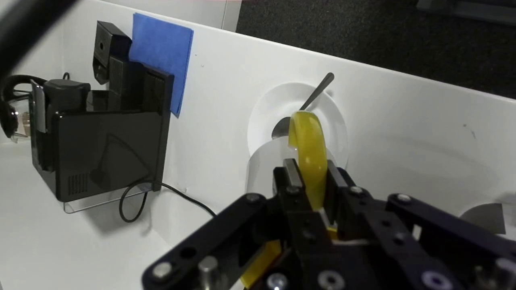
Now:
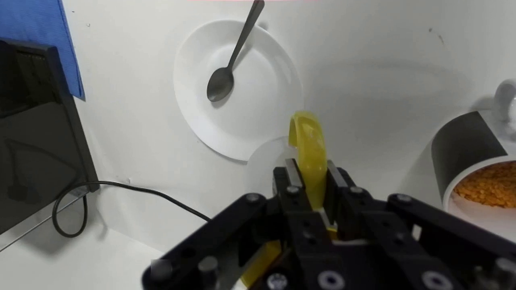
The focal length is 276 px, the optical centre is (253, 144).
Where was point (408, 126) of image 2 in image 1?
[436, 203]
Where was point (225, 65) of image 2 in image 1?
[292, 115]
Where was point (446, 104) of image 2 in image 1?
[472, 191]
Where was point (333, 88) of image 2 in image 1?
[375, 153]
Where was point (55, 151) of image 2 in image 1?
[142, 149]
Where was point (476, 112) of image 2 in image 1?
[500, 204]
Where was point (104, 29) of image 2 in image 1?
[212, 71]
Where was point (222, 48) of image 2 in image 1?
[293, 102]
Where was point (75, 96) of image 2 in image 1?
[172, 113]
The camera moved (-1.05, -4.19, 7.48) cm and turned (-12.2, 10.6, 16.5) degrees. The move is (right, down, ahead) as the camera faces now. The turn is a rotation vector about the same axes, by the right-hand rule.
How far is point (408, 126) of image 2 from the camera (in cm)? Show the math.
Same point in image 1: (436, 203)
Lens distortion: small
Corrected for the turn = (436, 203) rotated by (12.2, -10.6, -16.5) degrees = (370, 99)
Parallax in x = 370 - 408 = -38 px
Pixels from centre = 370 - 253 = 117 px
Depth = (focal length * move right - pixels from centre * move ahead) / parallax = (276 * (-1.05) - 117 * 7.48) / (-38) = (-289.8 - 875.16) / (-38) = -1164.96 / (-38) = 30.7 cm
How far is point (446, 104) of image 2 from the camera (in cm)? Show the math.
Same point in image 1: (472, 191)
Lens distortion: small
Corrected for the turn = (472, 191) rotated by (12.2, -10.6, -16.5) degrees = (396, 80)
Parallax in x = 396 - 446 = -50 px
Pixels from centre = 396 - 253 = 143 px
Depth = (focal length * move right - pixels from centre * move ahead) / parallax = (276 * (-1.05) - 143 * 7.48) / (-50) = (-289.8 - 1069.64) / (-50) = -1359.44 / (-50) = 27.2 cm
